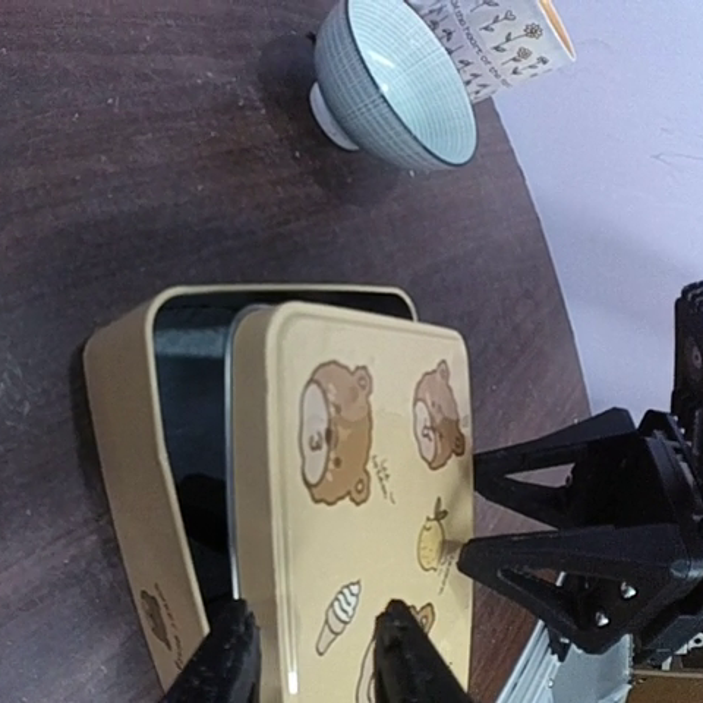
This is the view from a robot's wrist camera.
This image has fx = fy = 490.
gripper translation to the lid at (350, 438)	right: 0.9cm, then up: 1.4cm, then forward: 5.0cm
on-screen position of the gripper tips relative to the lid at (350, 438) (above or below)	below
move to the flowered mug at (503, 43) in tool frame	right: 12.6cm, then up: 17.6cm, then forward: 27.6cm
